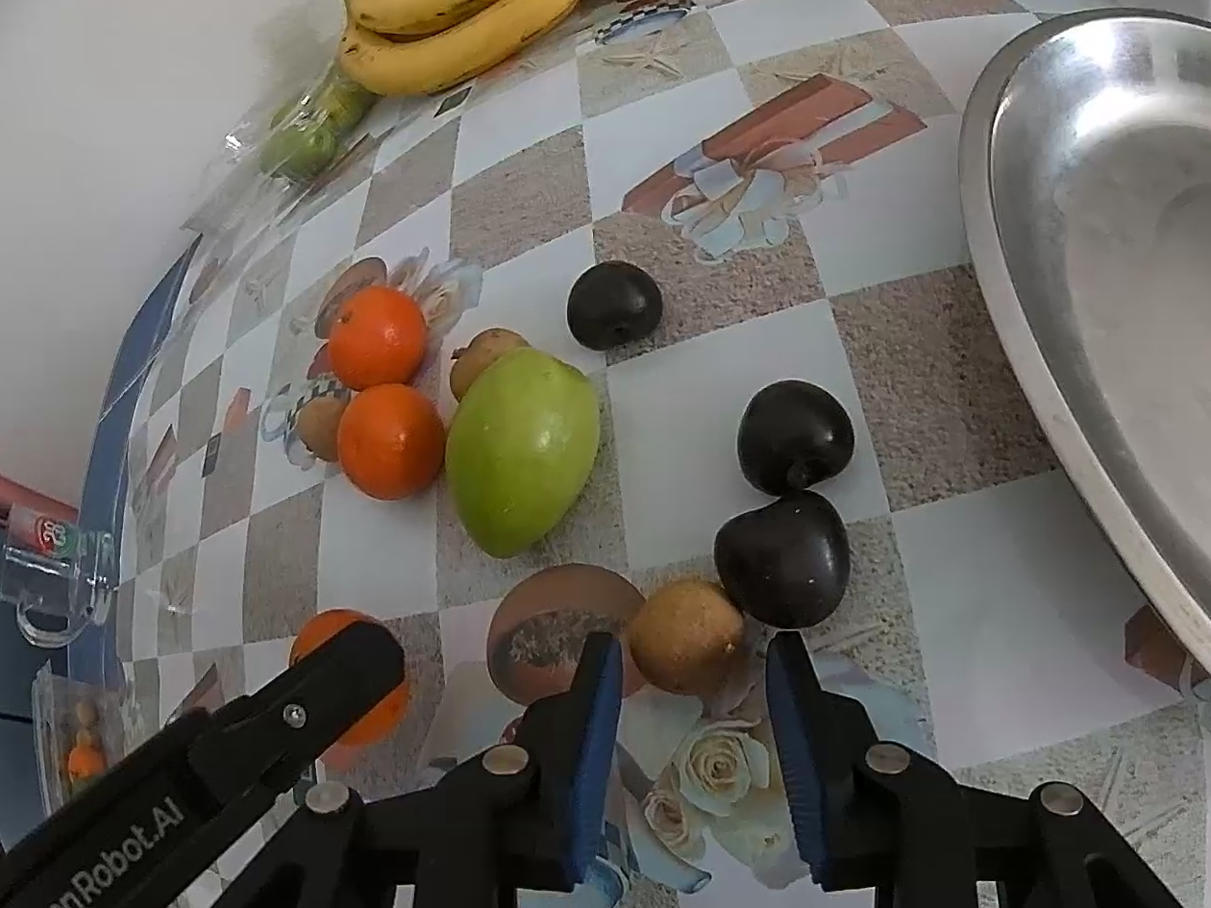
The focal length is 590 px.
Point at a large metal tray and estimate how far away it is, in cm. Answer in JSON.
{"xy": [989, 242], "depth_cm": 10.4}
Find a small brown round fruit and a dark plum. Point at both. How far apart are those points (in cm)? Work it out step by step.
Small brown round fruit: pixel (686, 633), depth ≈ 11.9 cm
Dark plum: pixel (784, 559), depth ≈ 11.6 cm
Gap across the image ≈ 2.5 cm
Depth gap = 11.9 - 11.6 = 0.3 cm
Total distance = √(gap across the image² + depth gap²) = √(2.5² + 0.3²) = 2.5 cm
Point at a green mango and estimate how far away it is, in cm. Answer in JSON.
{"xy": [523, 454], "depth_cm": 13.4}
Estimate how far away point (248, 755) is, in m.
0.071
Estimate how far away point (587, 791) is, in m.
0.076
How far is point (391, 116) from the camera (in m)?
0.288
